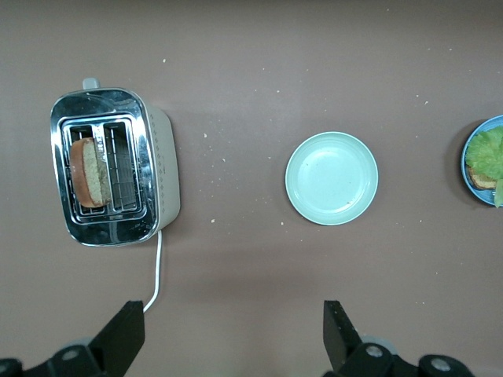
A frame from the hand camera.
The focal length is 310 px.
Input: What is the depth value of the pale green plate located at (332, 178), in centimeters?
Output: 65.7 centimeters.
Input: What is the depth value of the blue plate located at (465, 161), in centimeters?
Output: 65.2 centimeters.
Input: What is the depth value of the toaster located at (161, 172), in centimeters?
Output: 51.1 centimeters.
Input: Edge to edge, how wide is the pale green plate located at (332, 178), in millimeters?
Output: 196 millimeters.
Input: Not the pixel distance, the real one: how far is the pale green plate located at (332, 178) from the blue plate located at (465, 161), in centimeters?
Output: 29.2 centimeters.
